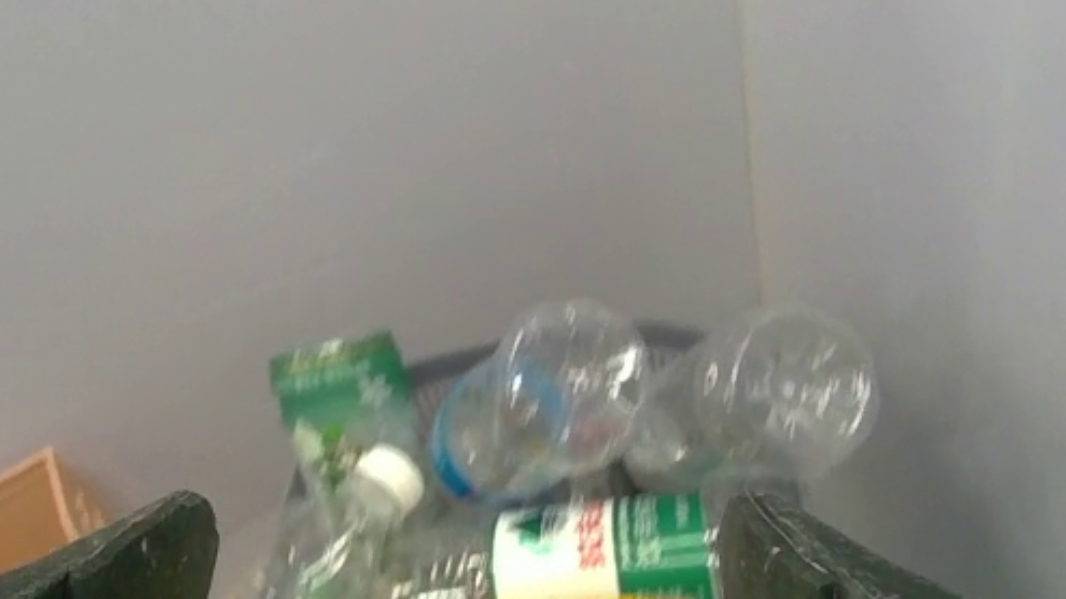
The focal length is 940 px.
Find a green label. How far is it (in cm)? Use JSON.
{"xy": [341, 380], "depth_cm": 44.3}
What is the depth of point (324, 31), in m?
0.506
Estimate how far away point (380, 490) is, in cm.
42.8
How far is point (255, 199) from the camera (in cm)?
54.8
